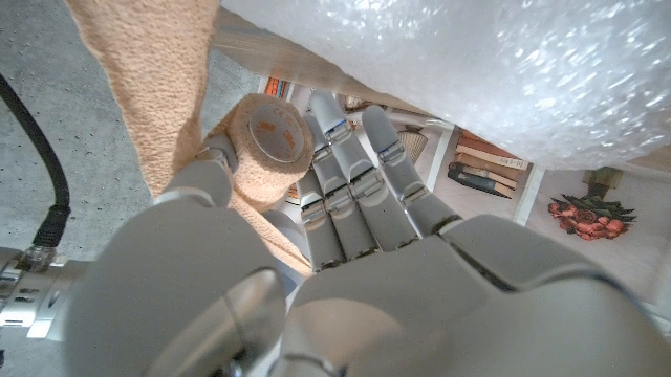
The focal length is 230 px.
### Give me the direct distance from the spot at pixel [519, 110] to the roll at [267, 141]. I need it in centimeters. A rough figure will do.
That's roughly 13cm.

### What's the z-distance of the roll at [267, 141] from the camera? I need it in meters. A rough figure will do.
About 0.11m from the camera.

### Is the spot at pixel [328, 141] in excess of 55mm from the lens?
yes

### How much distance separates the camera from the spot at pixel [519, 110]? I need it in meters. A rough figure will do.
The spot at pixel [519, 110] sits about 0.12m away.

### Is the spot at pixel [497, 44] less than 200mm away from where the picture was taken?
yes

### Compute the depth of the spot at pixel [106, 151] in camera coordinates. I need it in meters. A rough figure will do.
About 0.66m from the camera.

